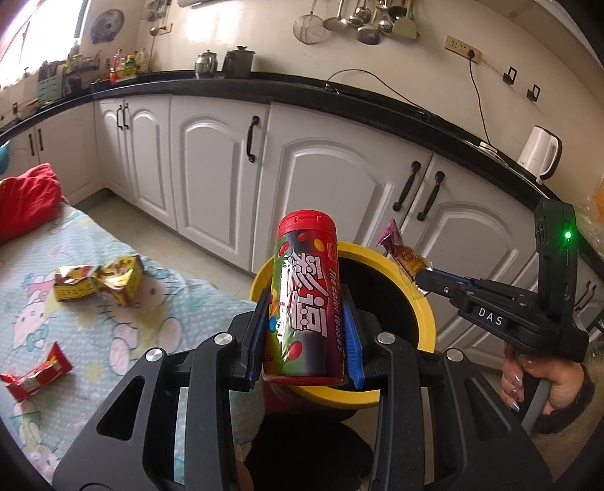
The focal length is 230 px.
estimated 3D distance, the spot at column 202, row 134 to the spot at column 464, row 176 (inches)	27.9
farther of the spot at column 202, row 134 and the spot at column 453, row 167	spot at column 202, row 134
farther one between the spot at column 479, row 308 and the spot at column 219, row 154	spot at column 219, row 154
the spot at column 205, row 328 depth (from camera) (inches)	7.2
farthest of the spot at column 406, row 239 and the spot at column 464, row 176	spot at column 406, row 239
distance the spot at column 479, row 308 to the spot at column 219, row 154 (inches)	27.1
